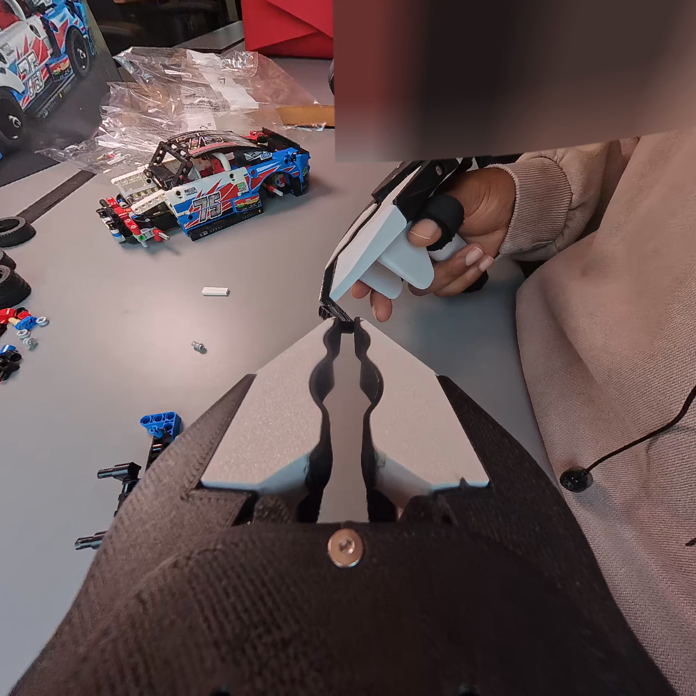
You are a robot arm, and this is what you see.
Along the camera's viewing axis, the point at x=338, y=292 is 6.8 inches out.
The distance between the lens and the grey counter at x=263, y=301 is 11.1 inches.
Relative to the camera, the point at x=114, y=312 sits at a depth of 10.7 inches.
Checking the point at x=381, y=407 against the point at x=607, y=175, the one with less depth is the point at x=381, y=407.
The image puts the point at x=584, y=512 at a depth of 6.7 inches.
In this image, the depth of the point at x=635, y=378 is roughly 6.0 inches.
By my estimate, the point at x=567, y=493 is 7.1 inches from the camera.
